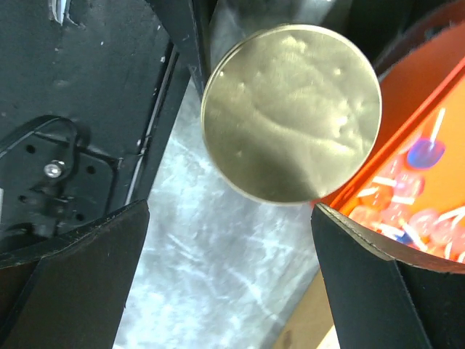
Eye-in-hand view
Based on this wrist cam shot, is the gold lid left of where the TCP is now? Reply YES or NO.
=> NO.
How much farther forward along the gripper's pointing direction is the gold lid than the fingertips in cm? Round it. Reply in plain English.
=> 2 cm.
